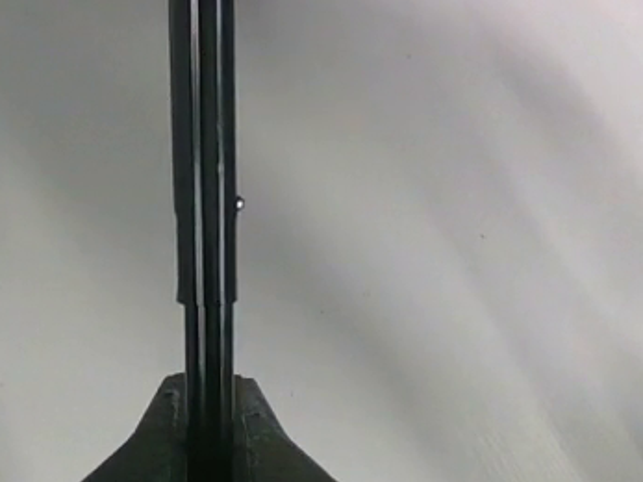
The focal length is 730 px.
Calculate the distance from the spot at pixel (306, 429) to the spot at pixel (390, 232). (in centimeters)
13.6 cm
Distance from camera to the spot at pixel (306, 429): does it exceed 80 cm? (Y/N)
N
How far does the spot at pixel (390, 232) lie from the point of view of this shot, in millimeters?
443 mm
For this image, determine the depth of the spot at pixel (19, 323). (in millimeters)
339 mm
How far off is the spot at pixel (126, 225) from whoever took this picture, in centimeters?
38.5 cm
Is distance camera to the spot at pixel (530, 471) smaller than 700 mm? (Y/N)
Y
